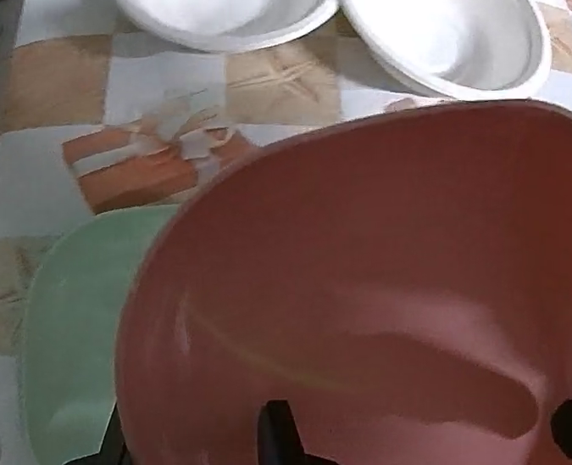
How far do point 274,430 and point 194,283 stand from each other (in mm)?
36

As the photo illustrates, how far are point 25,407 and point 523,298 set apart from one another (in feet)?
0.731

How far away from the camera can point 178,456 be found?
0.110 meters

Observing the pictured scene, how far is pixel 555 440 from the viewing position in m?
0.148

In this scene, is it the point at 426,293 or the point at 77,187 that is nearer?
the point at 426,293

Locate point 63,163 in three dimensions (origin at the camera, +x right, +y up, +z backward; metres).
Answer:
(-0.122, 0.040, -0.271)

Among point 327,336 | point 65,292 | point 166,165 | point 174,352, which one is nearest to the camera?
point 174,352

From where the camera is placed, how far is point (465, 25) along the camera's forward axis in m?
0.333

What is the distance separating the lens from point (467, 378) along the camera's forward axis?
149 millimetres

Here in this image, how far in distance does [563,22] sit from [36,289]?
413mm

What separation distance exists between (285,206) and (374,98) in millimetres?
214

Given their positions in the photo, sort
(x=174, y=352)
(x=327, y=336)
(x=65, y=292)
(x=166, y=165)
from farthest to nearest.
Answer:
(x=166, y=165) → (x=65, y=292) → (x=327, y=336) → (x=174, y=352)

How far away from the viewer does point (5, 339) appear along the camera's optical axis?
24.1 cm

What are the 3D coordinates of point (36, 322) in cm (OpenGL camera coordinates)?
(-12.0, -4.2, -23.1)

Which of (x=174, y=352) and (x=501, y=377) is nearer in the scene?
(x=174, y=352)

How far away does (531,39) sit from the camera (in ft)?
0.968

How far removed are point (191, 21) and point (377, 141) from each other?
0.759 ft

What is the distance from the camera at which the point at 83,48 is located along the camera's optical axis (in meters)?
0.290

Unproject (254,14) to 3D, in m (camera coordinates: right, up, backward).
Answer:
(-0.016, 0.138, -0.311)

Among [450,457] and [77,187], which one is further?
[77,187]

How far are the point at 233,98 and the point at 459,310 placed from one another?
195 millimetres

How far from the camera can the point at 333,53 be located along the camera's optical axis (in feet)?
1.023

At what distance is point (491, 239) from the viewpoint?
14.1 centimetres
